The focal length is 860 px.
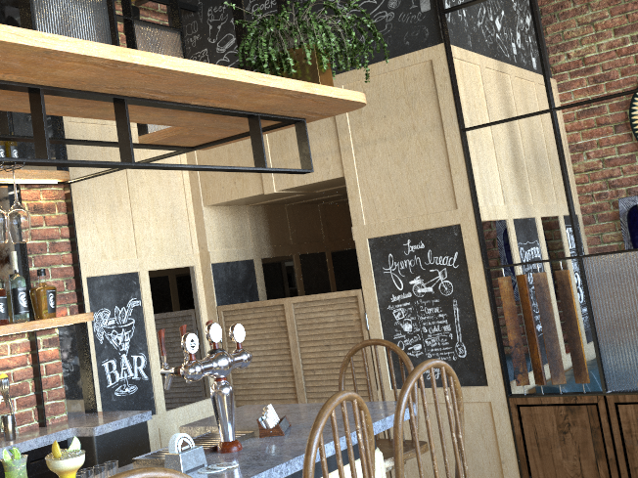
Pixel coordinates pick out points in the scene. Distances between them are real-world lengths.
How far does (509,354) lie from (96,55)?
2833mm

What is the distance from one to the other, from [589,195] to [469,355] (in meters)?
1.92

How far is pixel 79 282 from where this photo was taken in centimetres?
422

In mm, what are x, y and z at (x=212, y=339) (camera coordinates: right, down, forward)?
(-349, 332, 2849)

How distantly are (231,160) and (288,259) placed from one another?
1049 millimetres

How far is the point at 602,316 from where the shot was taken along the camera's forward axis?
13.1 ft

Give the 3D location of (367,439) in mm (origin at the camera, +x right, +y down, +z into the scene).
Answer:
(129, 551, 2465)

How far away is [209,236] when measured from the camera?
16.7 ft

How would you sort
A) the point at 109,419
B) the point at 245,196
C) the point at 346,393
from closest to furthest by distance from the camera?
the point at 346,393 → the point at 109,419 → the point at 245,196

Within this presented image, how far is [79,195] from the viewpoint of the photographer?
4335mm

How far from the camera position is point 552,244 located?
5.18 m

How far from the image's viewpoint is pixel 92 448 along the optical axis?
12.3 feet

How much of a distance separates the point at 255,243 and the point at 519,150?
1662mm

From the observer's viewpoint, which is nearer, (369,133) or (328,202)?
(369,133)

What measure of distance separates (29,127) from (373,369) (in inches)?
83.9

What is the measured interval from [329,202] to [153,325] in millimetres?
1925

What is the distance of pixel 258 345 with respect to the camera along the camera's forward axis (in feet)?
16.2

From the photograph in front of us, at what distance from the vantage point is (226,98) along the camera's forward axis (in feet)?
9.46

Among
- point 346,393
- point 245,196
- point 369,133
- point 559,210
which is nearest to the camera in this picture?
point 346,393

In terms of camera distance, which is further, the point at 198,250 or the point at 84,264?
the point at 198,250

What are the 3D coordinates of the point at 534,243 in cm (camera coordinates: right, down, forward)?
(116, 2, 492)

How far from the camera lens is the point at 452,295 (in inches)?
170

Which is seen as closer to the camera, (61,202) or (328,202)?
(61,202)
